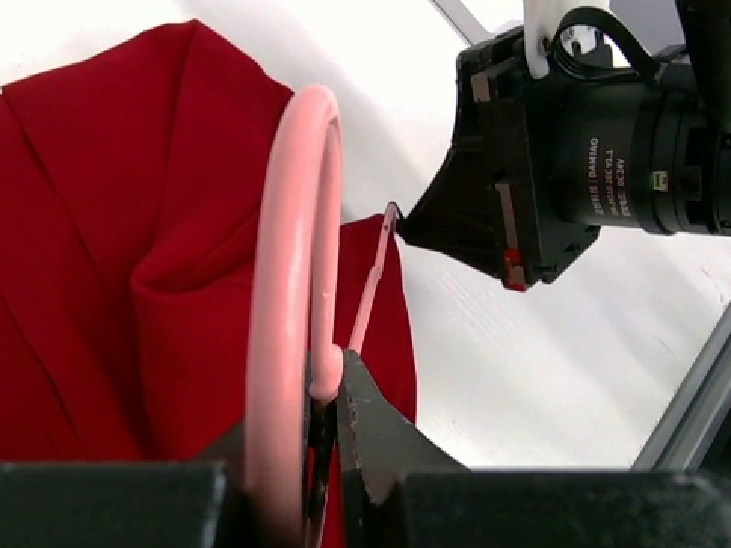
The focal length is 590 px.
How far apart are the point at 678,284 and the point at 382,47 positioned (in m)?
0.284

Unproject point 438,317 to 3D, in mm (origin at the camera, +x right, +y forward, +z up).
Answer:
(44, 359, -27)

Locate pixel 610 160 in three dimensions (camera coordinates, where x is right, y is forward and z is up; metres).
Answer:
(0.089, 0.220, 0.041)

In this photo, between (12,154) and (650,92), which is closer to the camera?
(650,92)

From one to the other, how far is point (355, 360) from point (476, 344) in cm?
23.5

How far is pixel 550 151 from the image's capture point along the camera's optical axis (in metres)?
0.236

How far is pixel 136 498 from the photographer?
0.032 meters

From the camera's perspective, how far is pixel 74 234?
0.255 meters

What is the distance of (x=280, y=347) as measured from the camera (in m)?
0.064

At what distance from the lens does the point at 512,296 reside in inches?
15.31

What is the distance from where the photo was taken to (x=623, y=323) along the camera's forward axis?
1.381ft

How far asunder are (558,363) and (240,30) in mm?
296

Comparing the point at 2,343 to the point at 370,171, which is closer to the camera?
the point at 2,343

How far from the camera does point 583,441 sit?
371 mm

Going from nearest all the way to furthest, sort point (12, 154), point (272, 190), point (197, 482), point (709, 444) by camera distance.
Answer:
1. point (197, 482)
2. point (272, 190)
3. point (12, 154)
4. point (709, 444)

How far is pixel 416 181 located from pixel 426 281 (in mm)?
70

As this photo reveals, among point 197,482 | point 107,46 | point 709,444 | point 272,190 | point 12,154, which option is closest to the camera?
point 197,482

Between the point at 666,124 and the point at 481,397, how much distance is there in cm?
19.4

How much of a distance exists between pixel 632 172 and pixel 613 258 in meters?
0.243

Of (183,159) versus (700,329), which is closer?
(183,159)

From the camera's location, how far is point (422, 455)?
0.084m

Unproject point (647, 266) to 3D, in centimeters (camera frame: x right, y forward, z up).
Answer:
(21.0, 45.3, 0.5)

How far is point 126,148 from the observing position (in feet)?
0.902
